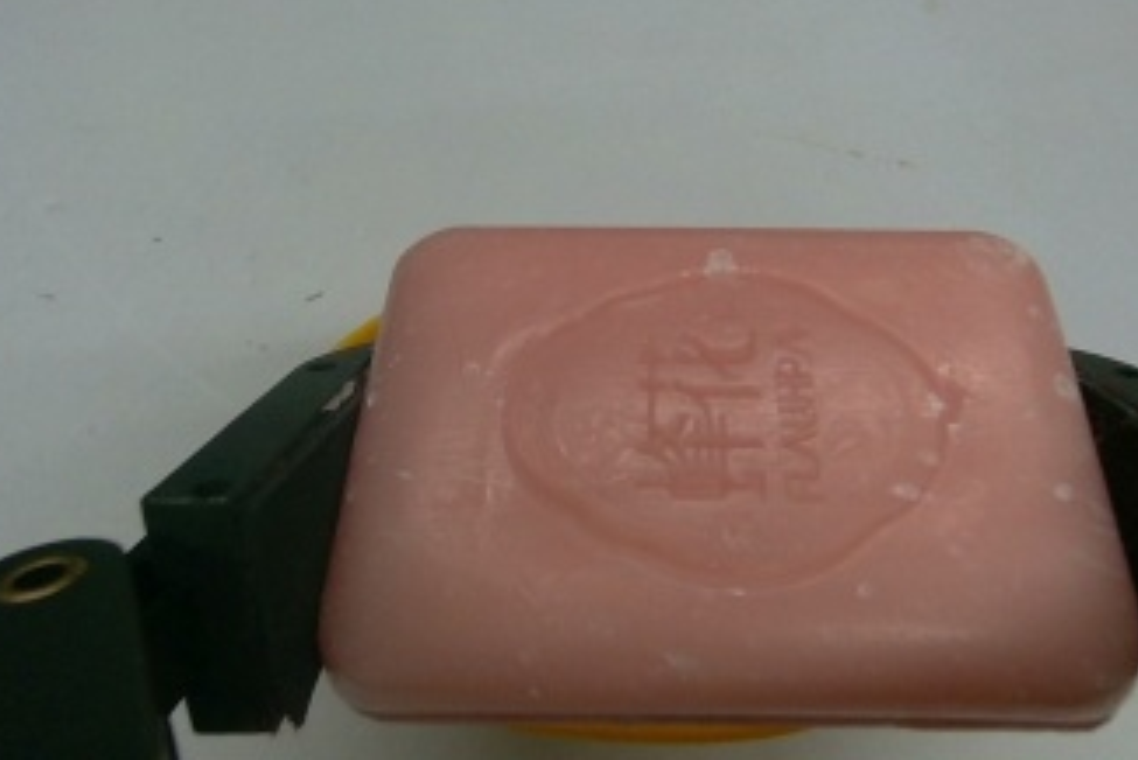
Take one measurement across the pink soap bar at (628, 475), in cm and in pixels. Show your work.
Actual span: about 7.3 cm
Edges: (350, 471), (1099, 482)
Apparent span = sqrt((1099 - 350)^2 + (482 - 471)^2) = 749 px
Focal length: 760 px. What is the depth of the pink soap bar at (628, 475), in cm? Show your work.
Distance from the camera = focal length * actual span / apparent span = 760 * 7.3 / 749 = 7.4 cm
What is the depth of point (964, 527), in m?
0.070
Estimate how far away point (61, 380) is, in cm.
17.1
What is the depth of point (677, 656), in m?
0.065
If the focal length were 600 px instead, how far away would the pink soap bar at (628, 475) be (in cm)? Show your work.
Distance from the camera = focal length * actual span / apparent span = 600 * 7.3 / 749 = 5.8 cm
